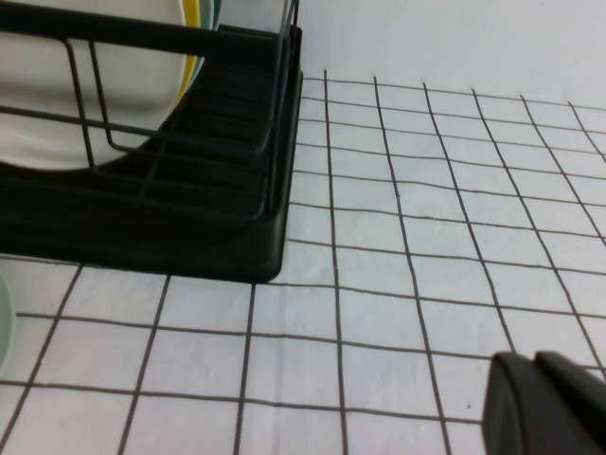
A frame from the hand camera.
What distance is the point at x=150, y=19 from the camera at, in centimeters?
Estimated at 34.3 cm.
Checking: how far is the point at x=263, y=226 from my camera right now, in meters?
I'd say 0.347 m.
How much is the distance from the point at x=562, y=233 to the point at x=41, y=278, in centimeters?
It comes to 37.8 cm.
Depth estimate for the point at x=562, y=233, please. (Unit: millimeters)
Approximately 451 mm.
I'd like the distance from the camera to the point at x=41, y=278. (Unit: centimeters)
The camera is 34.6 cm from the point at x=41, y=278.
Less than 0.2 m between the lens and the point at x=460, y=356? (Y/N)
N
